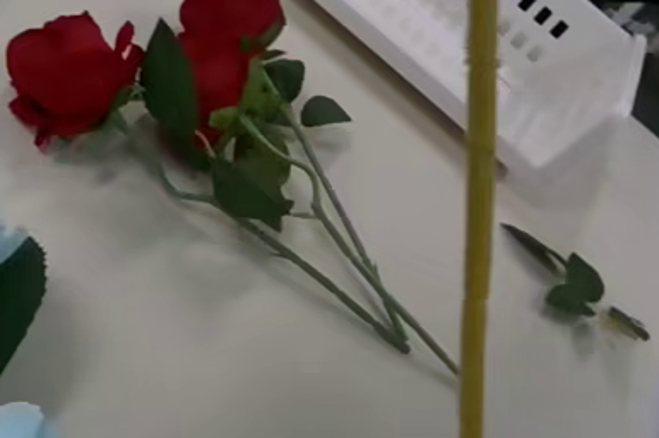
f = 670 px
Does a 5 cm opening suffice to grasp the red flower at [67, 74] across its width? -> No.
